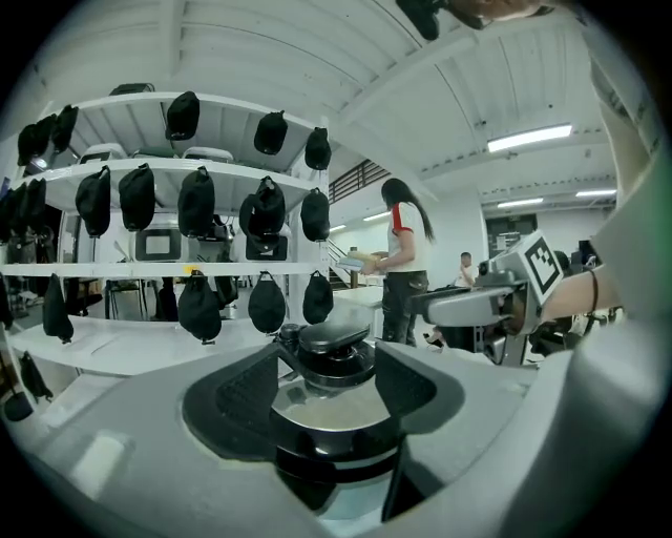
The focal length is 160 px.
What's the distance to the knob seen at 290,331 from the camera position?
About 0.22 m.
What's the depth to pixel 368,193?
The depth is 4.00 m.
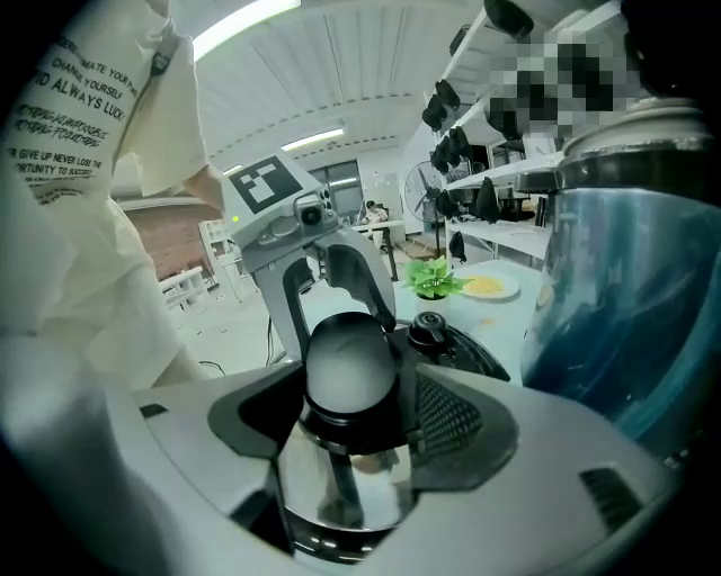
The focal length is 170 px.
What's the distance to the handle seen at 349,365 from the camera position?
About 0.09 m.
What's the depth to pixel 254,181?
The depth is 0.13 m.
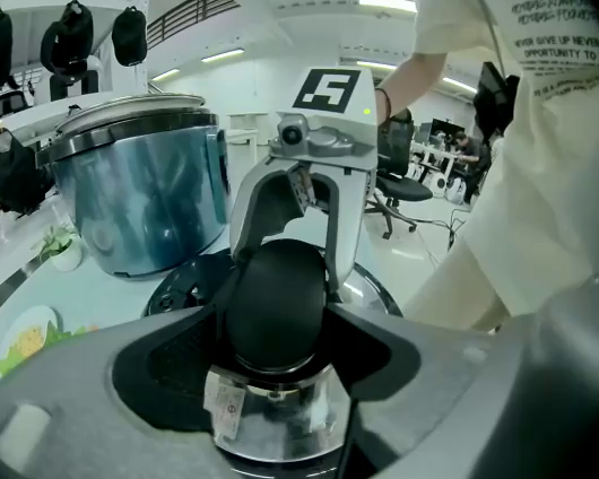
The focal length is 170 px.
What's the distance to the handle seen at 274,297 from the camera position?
About 0.10 m.
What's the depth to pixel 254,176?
The depth is 0.15 m.
